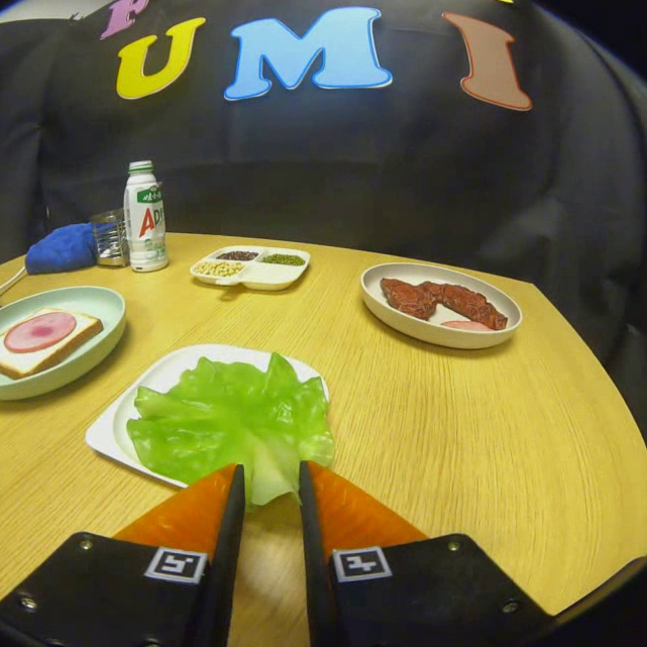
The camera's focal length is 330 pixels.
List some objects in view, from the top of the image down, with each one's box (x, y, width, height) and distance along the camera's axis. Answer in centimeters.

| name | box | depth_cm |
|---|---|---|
| white bottle | [124, 160, 45, 112] | 43.6 |
| blue cloth | [25, 223, 72, 52] | 49.4 |
| white divided plate | [190, 245, 121, 46] | 44.2 |
| white divided plate | [360, 262, 162, 87] | 30.1 |
| brown meat patty | [380, 278, 56, 42] | 37.2 |
| brown meat patty | [419, 282, 89, 48] | 38.4 |
| pink ham slice | [4, 312, 73, 41] | 27.6 |
| white divided plate | [86, 344, 244, 144] | 18.5 |
| green lettuce leaf | [126, 353, 208, 154] | 18.0 |

